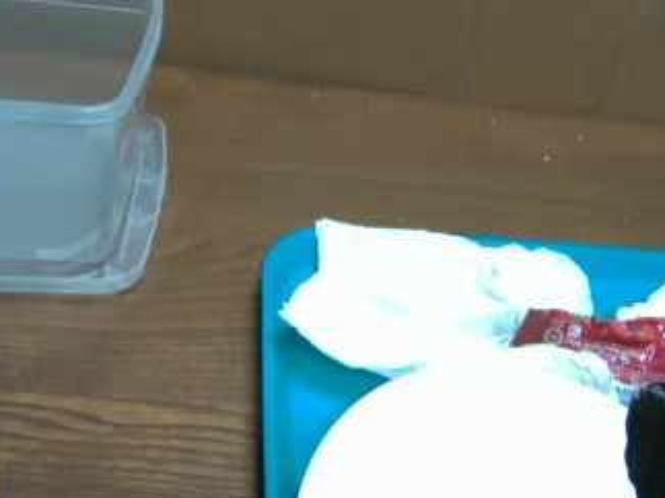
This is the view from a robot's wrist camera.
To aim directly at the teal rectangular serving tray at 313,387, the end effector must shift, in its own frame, down.
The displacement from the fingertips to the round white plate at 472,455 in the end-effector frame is 7 centimetres right, 16 centimetres down and 13 centimetres forward.
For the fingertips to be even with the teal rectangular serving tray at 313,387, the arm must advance 16 centimetres.
